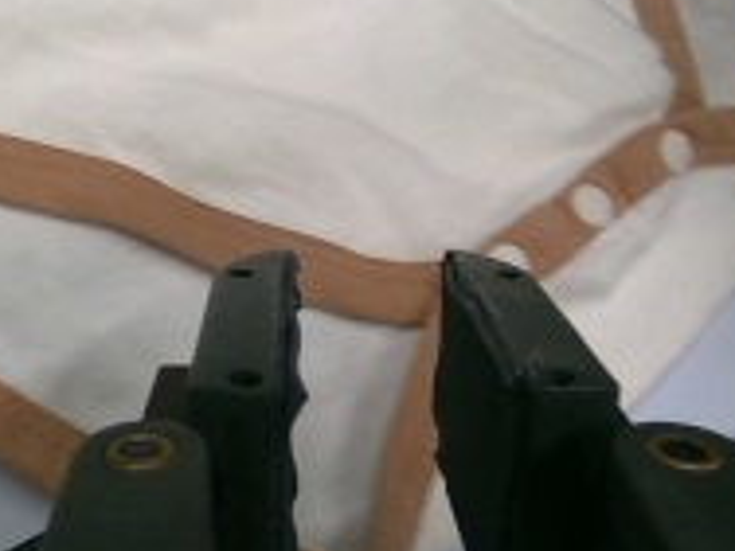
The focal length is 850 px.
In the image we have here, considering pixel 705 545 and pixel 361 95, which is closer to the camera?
pixel 705 545

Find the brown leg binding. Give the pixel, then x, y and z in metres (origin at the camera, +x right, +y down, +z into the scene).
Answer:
[68,177], at (-0.049, -0.016, 0.135)

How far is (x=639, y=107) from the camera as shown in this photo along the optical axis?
199 mm

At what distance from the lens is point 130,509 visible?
63 millimetres

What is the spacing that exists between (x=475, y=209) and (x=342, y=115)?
31 mm

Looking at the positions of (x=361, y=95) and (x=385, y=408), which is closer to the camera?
(x=385, y=408)

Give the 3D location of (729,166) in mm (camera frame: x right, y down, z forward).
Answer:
(78, -24, 191)

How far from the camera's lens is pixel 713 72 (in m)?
0.216

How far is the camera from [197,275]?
138mm

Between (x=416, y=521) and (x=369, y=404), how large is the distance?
2.0 centimetres

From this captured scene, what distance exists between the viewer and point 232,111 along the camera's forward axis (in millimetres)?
155

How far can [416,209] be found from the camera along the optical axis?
0.523 ft

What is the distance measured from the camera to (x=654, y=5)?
0.716ft

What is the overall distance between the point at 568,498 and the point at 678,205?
4.83 inches

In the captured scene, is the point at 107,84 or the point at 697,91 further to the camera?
the point at 697,91

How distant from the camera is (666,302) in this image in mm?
173

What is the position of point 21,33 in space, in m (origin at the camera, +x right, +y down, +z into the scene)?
(-0.061, -0.043, 0.146)

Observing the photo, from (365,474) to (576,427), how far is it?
5.8 cm
